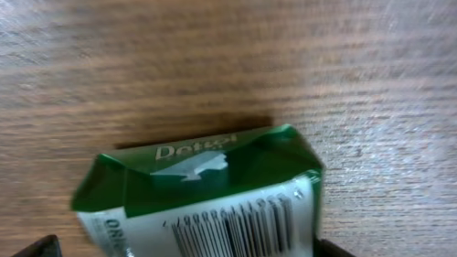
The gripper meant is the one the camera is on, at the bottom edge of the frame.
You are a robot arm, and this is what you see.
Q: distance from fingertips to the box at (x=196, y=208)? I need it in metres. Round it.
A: 0.04
